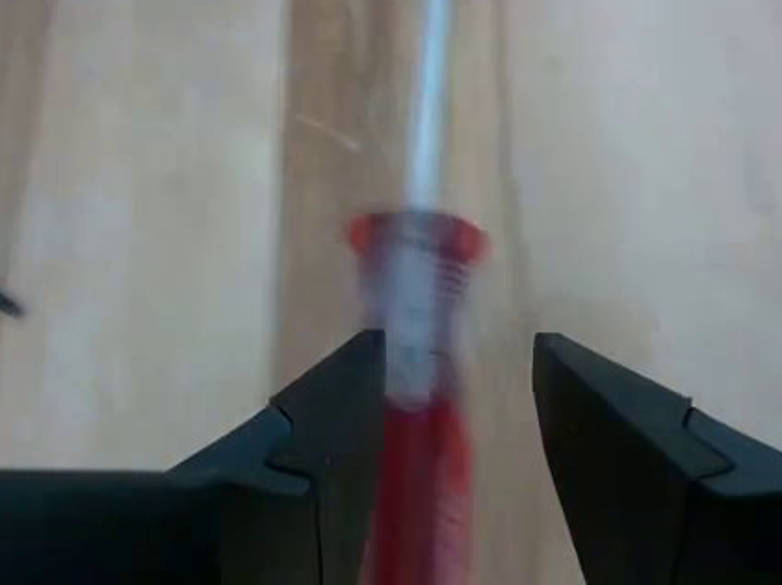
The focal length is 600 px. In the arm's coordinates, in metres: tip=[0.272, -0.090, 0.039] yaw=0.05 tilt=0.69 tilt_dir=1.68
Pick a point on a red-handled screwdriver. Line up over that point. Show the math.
Red-handled screwdriver: pixel (417, 381)
Spot straight below the gripper: (457, 386)
Gap right in the picture ≈ -0.010 m
Gap up in the picture ≈ 0.000 m
Picture right, in the arm's axes = (cos(yaw), sin(yaw)) = (cos(0.05), sin(0.05)) = (0.999, 0.050)
Picture up, in the arm's axes = (-sin(yaw), cos(yaw)) = (-0.050, 0.999)
Move = gap right × picture right + gap up × picture up = -0.010 × (0.999, 0.050) + 0.000 × (-0.050, 0.999) = (-0.010, -0.001) m
Target = tip + move = (0.272, -0.090) + (-0.010, -0.001) = (0.262, -0.091) m
Distance to move = √((-0.010)² + (-0.001)²) = 0.010 m
Already lined up (within 0.02 m)? 0.010 < 0.02, so yes
